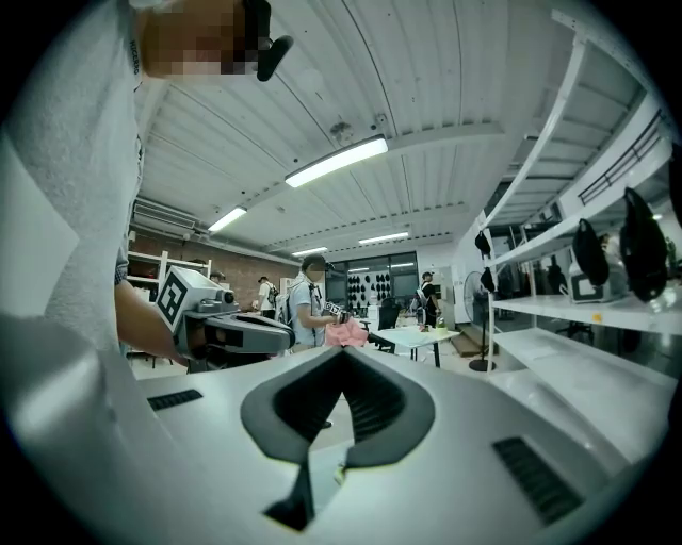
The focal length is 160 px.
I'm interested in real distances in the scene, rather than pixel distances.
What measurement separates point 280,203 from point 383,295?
3522 millimetres

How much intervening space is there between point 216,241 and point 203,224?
57.9cm

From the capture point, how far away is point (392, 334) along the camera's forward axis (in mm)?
1618

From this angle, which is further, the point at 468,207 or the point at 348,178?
the point at 468,207

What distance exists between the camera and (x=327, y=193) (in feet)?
8.301

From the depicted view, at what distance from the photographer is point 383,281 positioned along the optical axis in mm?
4602

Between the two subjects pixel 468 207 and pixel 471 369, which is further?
pixel 468 207

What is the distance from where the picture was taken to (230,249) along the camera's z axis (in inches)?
152.18

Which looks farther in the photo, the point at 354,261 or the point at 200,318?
the point at 354,261

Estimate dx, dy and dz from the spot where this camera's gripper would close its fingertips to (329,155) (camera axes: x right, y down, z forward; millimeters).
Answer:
(-121, -1150, 1270)

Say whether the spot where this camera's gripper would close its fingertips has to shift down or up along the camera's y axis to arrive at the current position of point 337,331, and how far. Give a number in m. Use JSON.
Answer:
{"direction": "down", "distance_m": 1.036}

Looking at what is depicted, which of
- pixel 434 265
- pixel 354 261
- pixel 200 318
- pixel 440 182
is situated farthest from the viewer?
pixel 354 261

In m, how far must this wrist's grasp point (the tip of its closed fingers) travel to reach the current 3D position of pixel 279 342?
0.081

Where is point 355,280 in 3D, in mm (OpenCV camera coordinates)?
(380, 363, 4902)

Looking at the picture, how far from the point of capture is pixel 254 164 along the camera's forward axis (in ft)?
5.612

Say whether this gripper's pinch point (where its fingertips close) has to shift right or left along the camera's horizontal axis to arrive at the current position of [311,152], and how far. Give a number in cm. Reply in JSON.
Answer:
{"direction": "left", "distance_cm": 36.8}

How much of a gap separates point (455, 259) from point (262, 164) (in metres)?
4.936

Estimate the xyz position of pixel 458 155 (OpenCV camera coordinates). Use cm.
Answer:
(152.1, -148.5, 158.5)

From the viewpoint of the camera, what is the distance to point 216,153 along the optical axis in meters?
1.391

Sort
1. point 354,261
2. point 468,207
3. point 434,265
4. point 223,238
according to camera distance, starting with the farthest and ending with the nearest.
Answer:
point 354,261 > point 434,265 > point 223,238 > point 468,207

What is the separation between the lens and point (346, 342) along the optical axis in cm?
255.5

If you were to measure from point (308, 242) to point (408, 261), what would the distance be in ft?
9.598

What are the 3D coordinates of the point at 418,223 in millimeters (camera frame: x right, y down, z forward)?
(1829, -1112, 3632)

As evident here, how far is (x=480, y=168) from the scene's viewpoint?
5.627 feet

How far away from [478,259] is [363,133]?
4.476m

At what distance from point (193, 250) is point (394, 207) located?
480.3 centimetres

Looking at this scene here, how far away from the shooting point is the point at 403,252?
459.7cm
